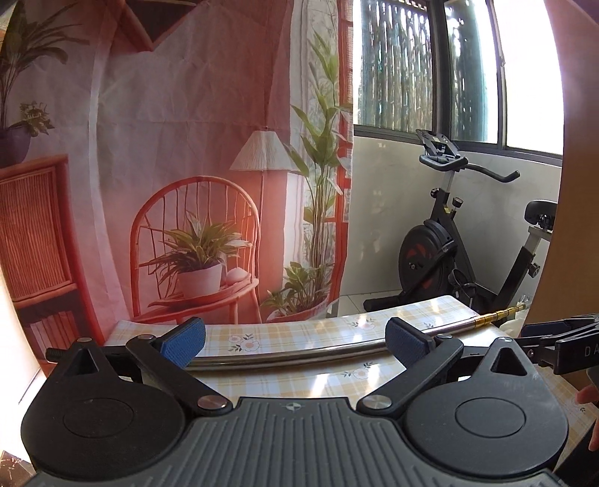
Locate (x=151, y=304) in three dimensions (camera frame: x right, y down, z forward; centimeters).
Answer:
(-37.6, 13.2, 66.5)

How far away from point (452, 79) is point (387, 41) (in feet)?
1.674

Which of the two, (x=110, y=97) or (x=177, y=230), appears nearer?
(x=110, y=97)

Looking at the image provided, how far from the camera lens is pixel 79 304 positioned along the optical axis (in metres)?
0.506

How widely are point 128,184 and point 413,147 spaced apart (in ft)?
5.103

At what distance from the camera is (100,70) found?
15.59 inches

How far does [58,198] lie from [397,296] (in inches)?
66.55

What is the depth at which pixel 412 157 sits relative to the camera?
1529mm

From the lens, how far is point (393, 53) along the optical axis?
1442mm

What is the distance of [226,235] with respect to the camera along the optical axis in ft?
2.553

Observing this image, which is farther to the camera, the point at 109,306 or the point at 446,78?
the point at 446,78

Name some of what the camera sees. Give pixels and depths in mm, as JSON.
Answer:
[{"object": "exercise bike", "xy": [461, 251], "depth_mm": 1132}]

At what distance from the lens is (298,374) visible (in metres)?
0.469

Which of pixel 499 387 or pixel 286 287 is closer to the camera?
pixel 499 387

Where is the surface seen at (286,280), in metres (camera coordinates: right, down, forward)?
(-0.026, 0.096, 1.031)

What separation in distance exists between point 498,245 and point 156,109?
154.7 centimetres

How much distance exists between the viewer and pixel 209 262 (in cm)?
75.7

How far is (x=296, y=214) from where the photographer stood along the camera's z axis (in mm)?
966
